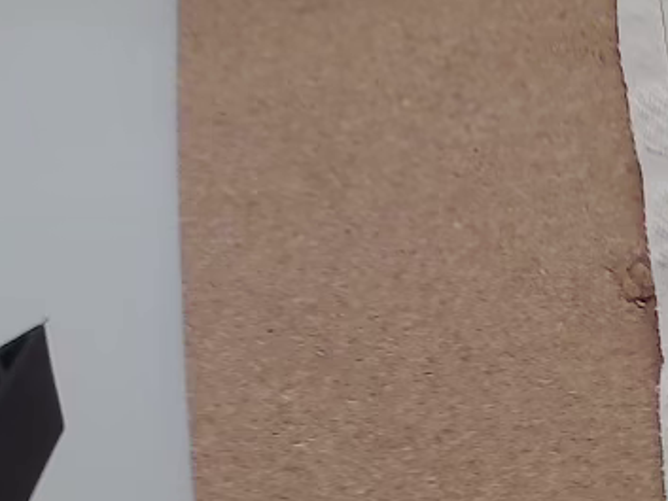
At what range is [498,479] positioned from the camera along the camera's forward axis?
250 mm

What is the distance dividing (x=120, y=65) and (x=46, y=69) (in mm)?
26

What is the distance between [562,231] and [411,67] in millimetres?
64

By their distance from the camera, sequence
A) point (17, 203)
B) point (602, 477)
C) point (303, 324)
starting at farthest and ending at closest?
1. point (17, 203)
2. point (303, 324)
3. point (602, 477)

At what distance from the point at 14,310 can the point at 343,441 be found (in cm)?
10.3

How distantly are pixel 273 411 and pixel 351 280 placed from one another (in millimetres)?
39

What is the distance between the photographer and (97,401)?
10.79 inches

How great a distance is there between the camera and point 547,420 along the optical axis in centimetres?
25.3

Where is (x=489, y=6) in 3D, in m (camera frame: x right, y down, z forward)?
(0.044, -0.070, 0.292)

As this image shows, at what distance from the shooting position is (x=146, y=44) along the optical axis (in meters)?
0.307

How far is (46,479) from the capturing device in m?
0.270

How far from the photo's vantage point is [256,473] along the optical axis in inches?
10.22

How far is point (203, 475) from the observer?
0.262 meters

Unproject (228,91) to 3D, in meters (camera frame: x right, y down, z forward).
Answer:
(-0.031, -0.045, 0.296)

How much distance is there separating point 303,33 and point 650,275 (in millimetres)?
120

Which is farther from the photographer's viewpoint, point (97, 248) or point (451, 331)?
point (97, 248)

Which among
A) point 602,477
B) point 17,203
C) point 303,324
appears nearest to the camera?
point 602,477

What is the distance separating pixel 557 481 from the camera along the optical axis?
24.8 cm

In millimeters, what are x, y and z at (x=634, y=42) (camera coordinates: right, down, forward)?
(84, -59, 281)

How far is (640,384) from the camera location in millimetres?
252

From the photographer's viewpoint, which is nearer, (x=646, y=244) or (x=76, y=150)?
(x=646, y=244)

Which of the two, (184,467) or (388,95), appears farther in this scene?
(388,95)

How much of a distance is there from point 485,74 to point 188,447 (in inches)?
5.10
